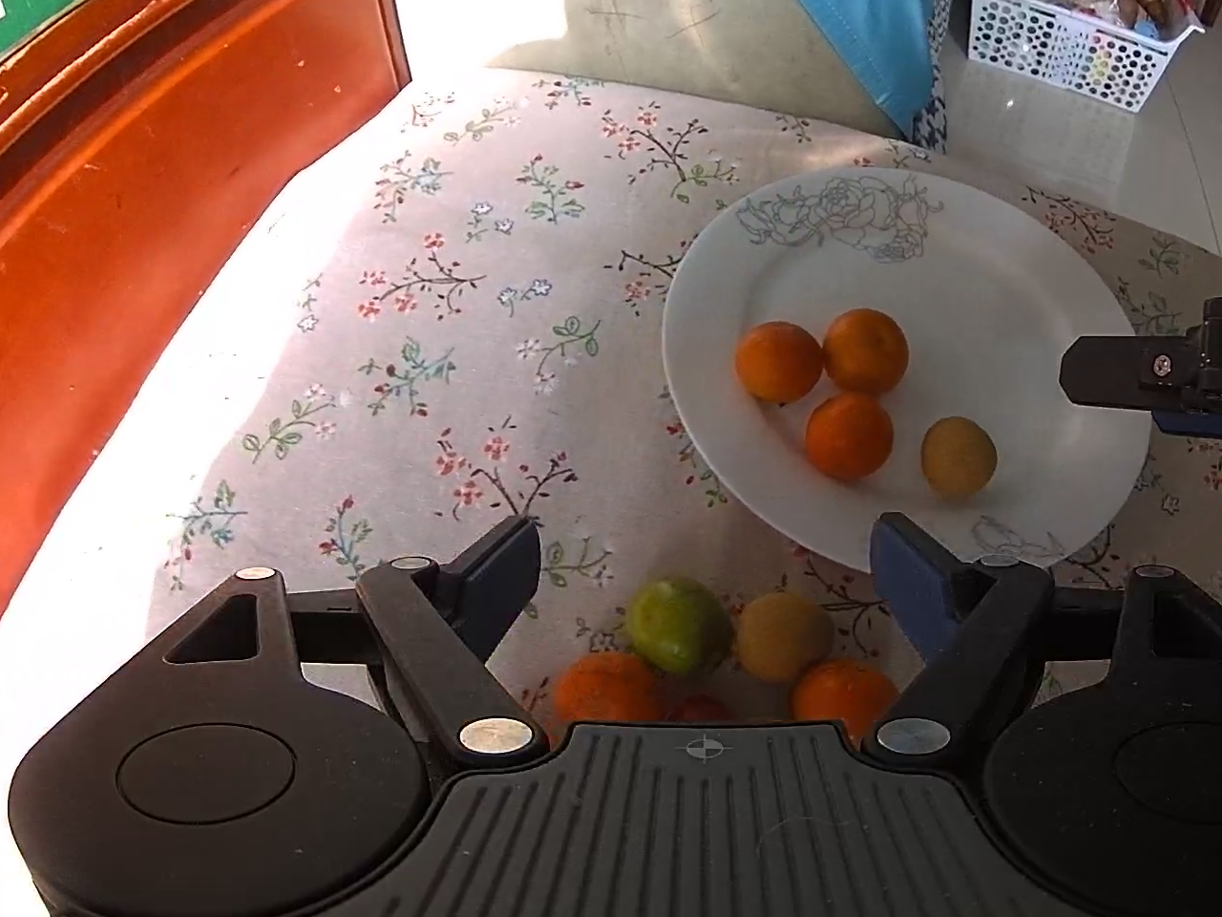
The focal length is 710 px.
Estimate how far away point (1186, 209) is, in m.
0.918
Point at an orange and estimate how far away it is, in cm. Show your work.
Location: (861, 345)
Opposite edges: (822, 344), (908, 357)
Apparent size = √((908 − 822)² + (357 − 344)²) = 87 px
True size ≈ 3.2 cm
Distance from the camera = focal length × true size ÷ apparent size = 710 × 3.2 ÷ 87 = 26.1 cm
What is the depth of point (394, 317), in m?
0.295
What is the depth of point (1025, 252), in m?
0.309
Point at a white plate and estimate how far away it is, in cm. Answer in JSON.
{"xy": [989, 297], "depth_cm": 30.1}
